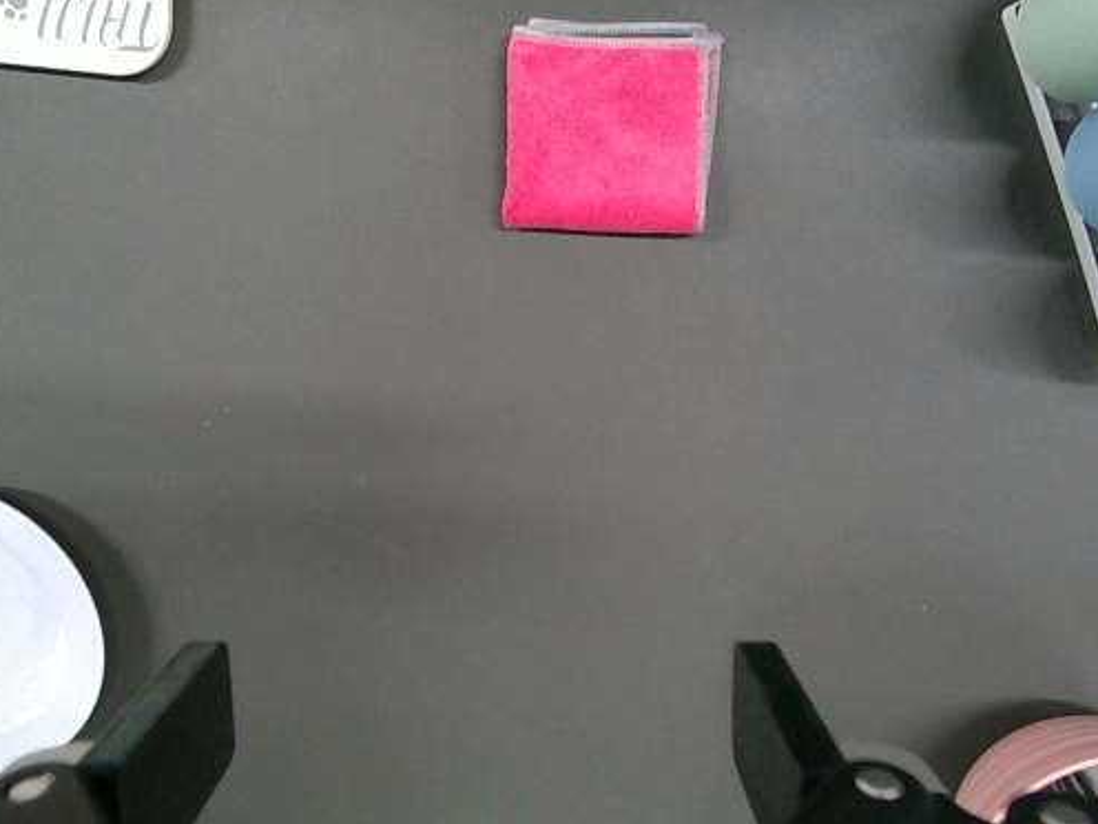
(1) In this image, is the pink cloth narrower than 0.17 m?
Solution: Yes
